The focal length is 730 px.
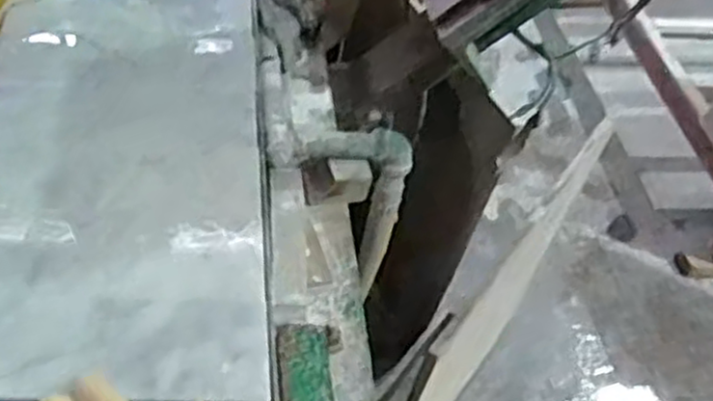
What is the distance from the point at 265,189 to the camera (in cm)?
74.5

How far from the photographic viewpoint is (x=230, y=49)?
2.816ft

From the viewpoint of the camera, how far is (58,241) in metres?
0.644

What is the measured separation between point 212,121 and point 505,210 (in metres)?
1.101

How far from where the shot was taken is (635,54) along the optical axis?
2.020 m

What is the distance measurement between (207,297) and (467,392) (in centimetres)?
90.7

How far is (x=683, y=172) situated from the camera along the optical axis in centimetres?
183.4

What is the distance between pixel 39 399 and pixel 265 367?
183 mm

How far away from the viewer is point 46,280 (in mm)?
614

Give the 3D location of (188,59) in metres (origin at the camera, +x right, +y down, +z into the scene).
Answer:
(-0.194, -0.159, 0.832)

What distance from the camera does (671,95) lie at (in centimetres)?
196.2

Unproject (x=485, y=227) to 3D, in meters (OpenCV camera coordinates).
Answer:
(0.276, 0.069, 1.706)

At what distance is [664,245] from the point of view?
1810 mm

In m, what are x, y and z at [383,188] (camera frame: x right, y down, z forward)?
(0.025, -0.010, 0.832)

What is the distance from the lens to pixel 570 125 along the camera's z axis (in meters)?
2.056

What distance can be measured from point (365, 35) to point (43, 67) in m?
0.726
